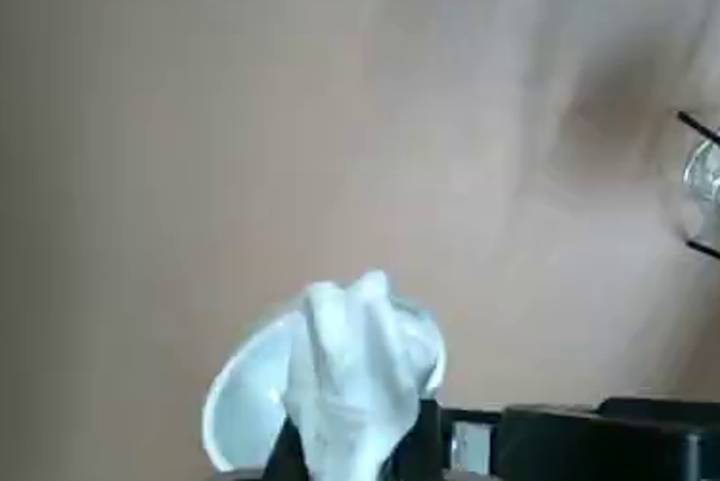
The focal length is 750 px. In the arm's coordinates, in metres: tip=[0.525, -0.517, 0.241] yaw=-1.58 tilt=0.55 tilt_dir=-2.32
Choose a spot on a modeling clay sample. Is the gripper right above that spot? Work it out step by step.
Modeling clay sample: at (351, 403)
Where the gripper would land: (186, 92)
Offset right in the picture ~ -0.007 m, after correcting for the viewing angle (in raw pixels, the point is right of the landing spot)
Offset up in the picture ~ 0.023 m, after correcting for the viewing angle (in raw pixels, the point is below the landing spot)
Picture right, in the arm's axes = (cos(yaw), sin(yaw)) = (cos(-1.58), sin(-1.58)) = (-0.009, -1.000)
Picture up, in the arm's axes = (-sin(yaw), cos(yaw)) = (1.000, -0.009)
Move = offset right * picture right + offset up * picture up = -0.007 * (-0.009, -1.000) + 0.023 * (1.000, -0.009) = (0.023, 0.007) m
Target = tip + move = (0.525, -0.517) + (0.023, 0.007) = (0.548, -0.510) m
Length of the move = sqrt(0.023**2 + 0.007**2) = 0.024 m
Lined up (within 0.02 m)? 0.024 >= 0.02, so no
